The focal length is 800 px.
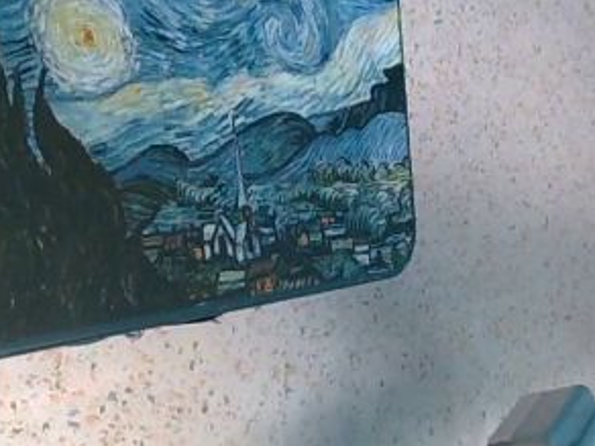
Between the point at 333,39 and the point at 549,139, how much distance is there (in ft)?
1.012

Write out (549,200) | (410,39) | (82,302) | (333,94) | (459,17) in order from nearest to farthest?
(82,302) → (333,94) → (410,39) → (459,17) → (549,200)

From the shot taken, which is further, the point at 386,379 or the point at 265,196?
the point at 386,379

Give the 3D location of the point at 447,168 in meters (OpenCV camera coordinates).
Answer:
(0.076, -0.028, 0.402)

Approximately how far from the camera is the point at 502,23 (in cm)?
45.3

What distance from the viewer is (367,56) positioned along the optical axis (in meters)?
0.232

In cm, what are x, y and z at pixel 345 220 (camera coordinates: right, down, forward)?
(1.3, 0.0, 22.0)

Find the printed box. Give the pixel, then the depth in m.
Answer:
(74, 53), 0.162 m

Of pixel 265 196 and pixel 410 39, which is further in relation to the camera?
pixel 410 39

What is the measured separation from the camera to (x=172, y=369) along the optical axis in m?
0.267

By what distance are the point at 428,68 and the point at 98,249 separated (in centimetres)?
26.7

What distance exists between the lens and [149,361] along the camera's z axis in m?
0.260

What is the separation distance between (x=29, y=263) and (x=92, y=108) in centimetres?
3.4

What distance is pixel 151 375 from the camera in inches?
10.25

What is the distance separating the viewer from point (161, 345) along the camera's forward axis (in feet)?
0.868

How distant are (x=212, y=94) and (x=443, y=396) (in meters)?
0.248

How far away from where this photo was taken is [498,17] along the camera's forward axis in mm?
451

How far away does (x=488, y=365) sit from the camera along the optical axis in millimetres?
421
